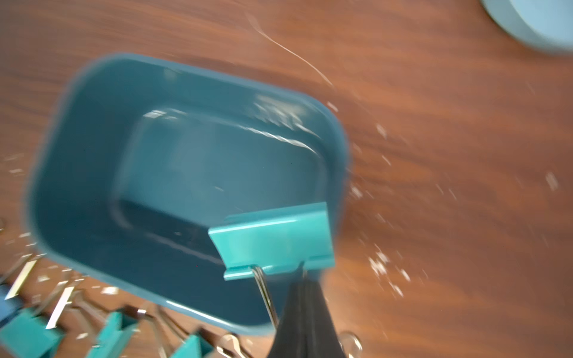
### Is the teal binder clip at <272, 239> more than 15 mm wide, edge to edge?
Yes

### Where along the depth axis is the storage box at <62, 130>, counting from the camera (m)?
Approximately 0.179 m

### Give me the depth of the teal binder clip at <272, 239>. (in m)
Approximately 0.094 m

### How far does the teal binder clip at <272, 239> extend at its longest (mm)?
Approximately 54 mm

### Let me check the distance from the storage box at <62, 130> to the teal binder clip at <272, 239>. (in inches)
Approximately 8.8 in

